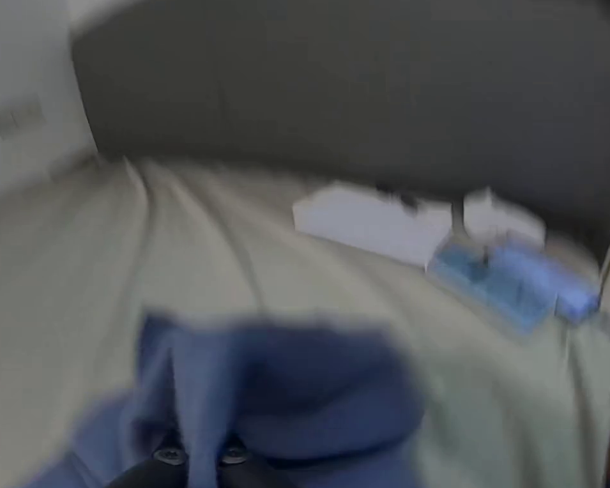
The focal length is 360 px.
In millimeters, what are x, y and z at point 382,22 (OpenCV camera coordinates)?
(136, -333, 495)

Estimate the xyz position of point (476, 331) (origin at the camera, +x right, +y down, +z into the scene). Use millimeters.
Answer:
(178, 83, 344)

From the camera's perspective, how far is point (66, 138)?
109.6cm

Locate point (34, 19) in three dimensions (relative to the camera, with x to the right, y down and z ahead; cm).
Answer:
(-86.9, -82.6, 86.4)

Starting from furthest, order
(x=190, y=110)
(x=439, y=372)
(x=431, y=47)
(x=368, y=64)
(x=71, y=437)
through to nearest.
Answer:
(x=190, y=110)
(x=368, y=64)
(x=431, y=47)
(x=439, y=372)
(x=71, y=437)

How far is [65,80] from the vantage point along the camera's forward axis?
1032mm

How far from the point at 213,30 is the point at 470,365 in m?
0.720

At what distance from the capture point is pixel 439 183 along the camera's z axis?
57.5 centimetres

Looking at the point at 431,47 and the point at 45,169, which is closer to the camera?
the point at 431,47

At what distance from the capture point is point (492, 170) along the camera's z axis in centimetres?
51.3

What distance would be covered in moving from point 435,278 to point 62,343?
0.435 m

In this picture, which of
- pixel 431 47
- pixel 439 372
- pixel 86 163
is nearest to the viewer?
pixel 439 372

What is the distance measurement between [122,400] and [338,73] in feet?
1.856

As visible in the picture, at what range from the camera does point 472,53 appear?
45.0 cm

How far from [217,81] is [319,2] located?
0.292 m

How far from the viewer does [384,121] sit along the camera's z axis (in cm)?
57.7

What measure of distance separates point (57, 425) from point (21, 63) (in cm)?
125.6

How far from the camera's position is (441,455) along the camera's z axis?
23.1cm

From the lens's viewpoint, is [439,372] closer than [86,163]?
Yes

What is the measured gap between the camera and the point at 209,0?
620 millimetres

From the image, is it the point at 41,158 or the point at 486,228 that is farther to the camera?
the point at 41,158

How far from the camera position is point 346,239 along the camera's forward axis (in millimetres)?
491

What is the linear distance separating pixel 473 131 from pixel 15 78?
1320 mm
